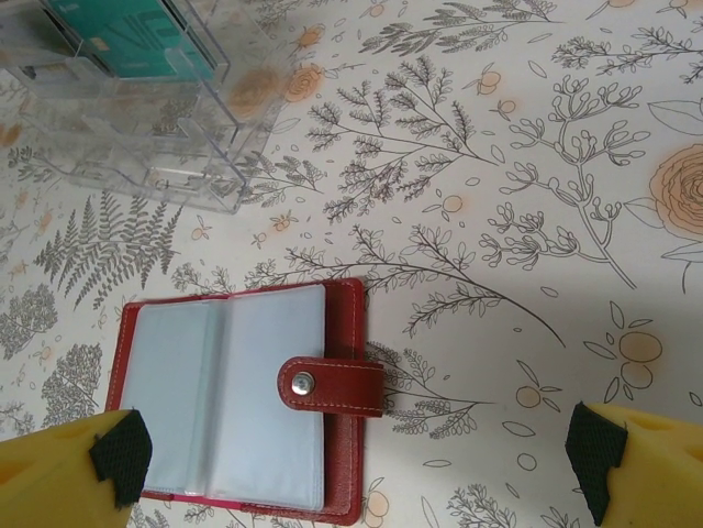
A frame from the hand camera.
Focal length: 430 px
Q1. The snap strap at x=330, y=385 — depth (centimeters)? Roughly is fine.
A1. 17 cm.

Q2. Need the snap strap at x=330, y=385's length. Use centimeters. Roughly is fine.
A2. 4 cm.

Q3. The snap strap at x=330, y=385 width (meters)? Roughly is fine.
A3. 0.02 m.

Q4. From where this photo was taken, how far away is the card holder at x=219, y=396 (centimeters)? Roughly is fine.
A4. 21 cm.

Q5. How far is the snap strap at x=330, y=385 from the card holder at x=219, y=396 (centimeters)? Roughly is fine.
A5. 7 cm.

